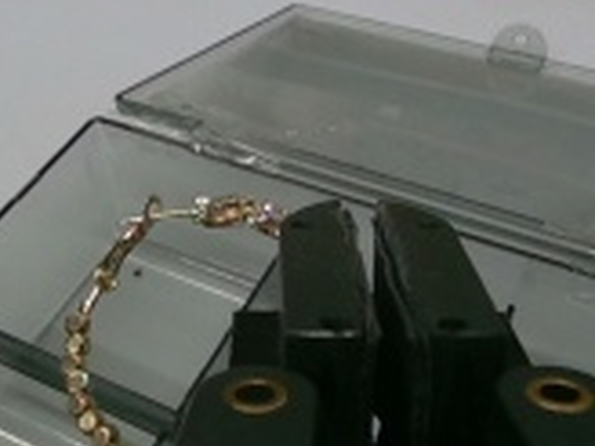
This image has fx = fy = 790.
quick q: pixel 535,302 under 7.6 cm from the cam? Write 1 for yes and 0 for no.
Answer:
0
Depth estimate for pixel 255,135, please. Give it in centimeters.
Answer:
Approx. 21.1 cm.
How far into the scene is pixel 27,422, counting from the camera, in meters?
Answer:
Approx. 0.199 m.
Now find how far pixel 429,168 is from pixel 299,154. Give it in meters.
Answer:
Approx. 0.066 m.
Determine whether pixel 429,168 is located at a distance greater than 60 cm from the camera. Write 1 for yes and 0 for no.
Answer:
0
